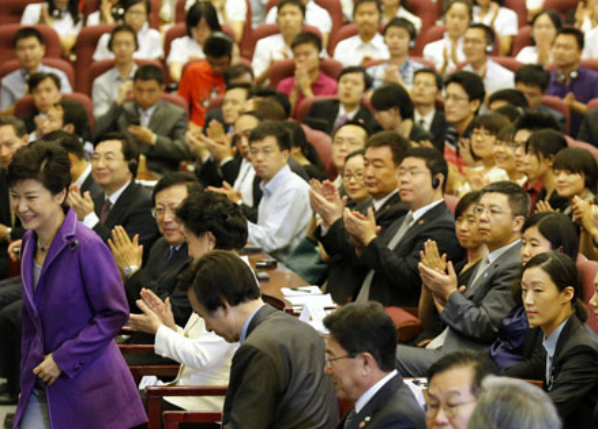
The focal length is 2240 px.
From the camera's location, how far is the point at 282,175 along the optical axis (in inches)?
413

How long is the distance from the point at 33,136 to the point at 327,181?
3.99m

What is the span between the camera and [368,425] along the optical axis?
5215 millimetres

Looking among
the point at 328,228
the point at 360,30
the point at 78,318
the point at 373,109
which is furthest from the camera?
the point at 360,30

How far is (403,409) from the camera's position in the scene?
5166 mm

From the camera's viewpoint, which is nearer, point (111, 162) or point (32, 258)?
point (32, 258)

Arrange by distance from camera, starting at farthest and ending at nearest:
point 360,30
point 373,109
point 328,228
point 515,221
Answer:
point 360,30
point 373,109
point 328,228
point 515,221

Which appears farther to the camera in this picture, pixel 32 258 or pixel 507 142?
pixel 507 142

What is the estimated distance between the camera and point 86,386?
6.31m

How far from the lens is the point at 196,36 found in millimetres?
15836

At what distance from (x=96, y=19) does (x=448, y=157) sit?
5312 mm

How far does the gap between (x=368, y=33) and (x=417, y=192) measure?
6.75m

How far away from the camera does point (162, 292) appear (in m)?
8.36

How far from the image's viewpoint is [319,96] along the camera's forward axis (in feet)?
46.1

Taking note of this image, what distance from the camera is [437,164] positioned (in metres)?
8.95

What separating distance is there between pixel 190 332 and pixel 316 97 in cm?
649

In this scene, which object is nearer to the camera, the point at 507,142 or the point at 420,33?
the point at 507,142

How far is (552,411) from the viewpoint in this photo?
404cm

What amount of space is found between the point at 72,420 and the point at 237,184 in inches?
220

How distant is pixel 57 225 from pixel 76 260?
13 cm

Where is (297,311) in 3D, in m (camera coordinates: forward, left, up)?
(7.94, 0.00, -0.34)

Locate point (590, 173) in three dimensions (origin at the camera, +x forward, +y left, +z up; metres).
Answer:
(9.36, -1.22, 0.17)

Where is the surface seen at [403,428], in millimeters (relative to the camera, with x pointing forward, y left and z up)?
(5128, -240, -489)
